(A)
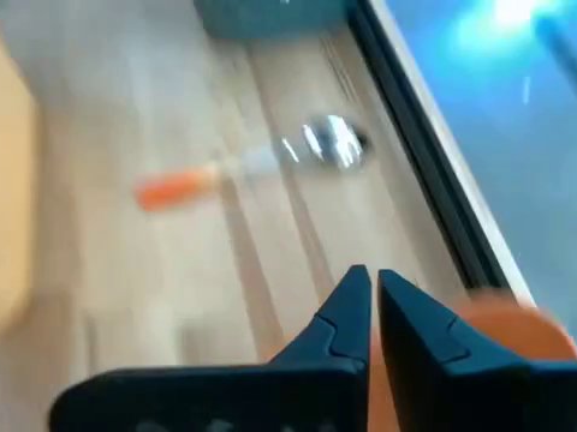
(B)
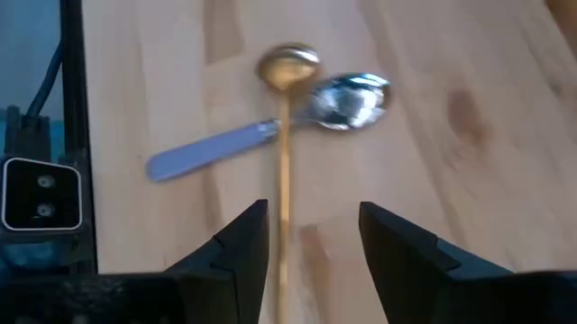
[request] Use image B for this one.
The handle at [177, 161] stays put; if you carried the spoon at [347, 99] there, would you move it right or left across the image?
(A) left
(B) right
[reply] (A) left
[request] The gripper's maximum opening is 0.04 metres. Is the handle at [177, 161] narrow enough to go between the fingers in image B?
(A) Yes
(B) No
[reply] (A) Yes
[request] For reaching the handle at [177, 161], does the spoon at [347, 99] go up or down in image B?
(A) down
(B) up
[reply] (A) down
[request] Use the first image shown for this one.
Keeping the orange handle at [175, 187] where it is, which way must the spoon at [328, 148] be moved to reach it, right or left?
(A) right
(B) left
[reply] (B) left
